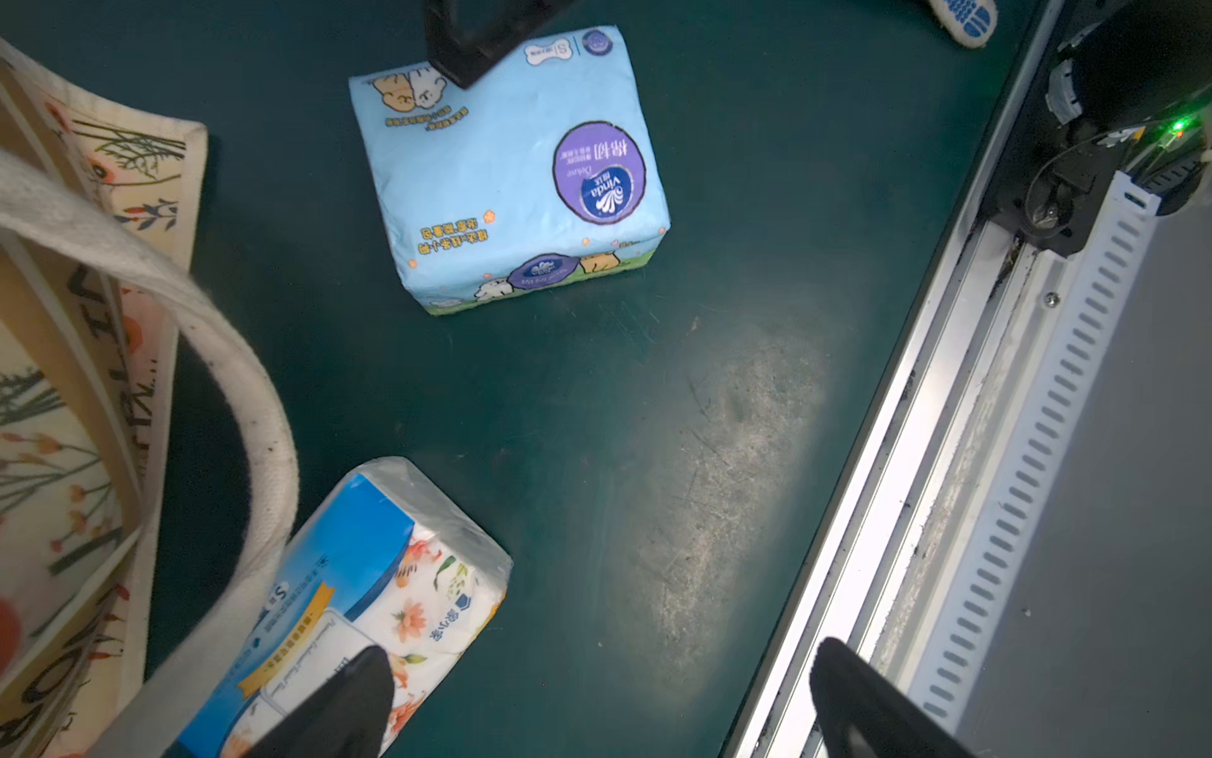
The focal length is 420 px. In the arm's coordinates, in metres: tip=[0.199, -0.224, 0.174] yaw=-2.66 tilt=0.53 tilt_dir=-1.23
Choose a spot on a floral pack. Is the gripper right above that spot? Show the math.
Floral pack: at (368, 591)
Spot straight below the gripper: (580, 502)
Gap right in the image ≈ -0.090 m
Gap up in the image ≈ -0.019 m
Image right, in the arm's axes = (cos(yaw), sin(yaw)) = (cos(-2.66), sin(-2.66)) = (-0.886, -0.463)
Image up, in the arm's axes = (-sin(yaw), cos(yaw)) = (0.463, -0.886)
Move = gap right × image right + gap up × image up = -0.090 × (-0.886, -0.463) + (-0.019) × (0.463, -0.886) = (0.071, 0.059) m
Goal = tip + move = (0.199, -0.224) + (0.071, 0.059) = (0.270, -0.165) m
Length of the move = √(0.071² + 0.059²) = 0.092 m
Lined up (within 0.02 m)? 0.092 ≥ 0.02, so no
